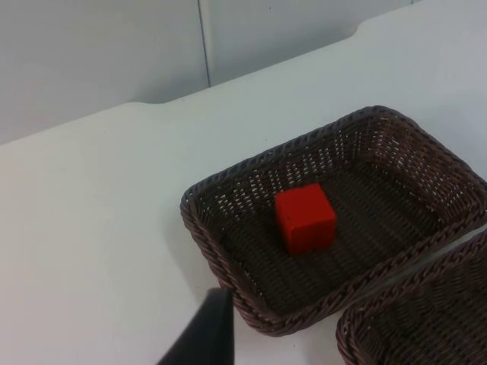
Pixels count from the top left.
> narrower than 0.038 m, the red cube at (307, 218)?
No.
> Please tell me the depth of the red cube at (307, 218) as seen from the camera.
The camera is 47.0 cm from the red cube at (307, 218).
